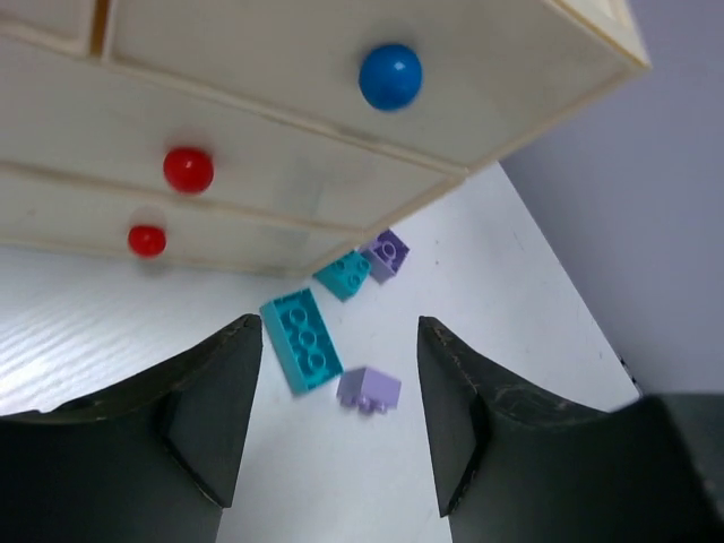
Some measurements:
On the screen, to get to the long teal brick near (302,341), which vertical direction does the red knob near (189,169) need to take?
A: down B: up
A
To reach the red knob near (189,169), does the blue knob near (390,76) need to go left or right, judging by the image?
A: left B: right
A
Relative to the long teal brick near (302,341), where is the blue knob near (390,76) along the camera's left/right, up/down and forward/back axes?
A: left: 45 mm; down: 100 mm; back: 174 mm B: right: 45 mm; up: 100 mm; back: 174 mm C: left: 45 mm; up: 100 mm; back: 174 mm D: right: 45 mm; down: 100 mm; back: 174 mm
B
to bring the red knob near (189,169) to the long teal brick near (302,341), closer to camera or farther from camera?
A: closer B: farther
B
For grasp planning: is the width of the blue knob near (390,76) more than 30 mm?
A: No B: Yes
A
